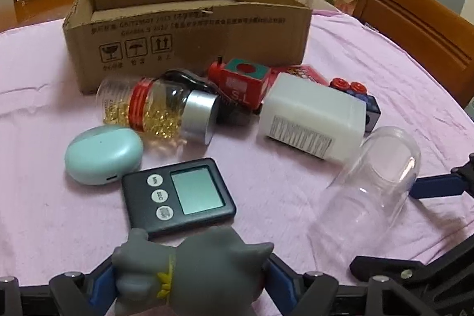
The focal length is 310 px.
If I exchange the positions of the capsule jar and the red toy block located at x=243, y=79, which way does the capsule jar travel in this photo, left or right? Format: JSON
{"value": "right"}
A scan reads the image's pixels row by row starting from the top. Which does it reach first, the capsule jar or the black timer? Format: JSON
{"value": "the capsule jar"}
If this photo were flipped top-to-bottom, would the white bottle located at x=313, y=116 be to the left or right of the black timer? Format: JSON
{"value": "right"}
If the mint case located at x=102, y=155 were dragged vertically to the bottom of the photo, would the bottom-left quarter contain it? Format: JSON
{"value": "yes"}
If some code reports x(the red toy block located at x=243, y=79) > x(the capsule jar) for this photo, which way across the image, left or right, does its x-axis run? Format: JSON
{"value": "right"}
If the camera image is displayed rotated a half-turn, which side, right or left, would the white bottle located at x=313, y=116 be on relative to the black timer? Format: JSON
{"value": "left"}
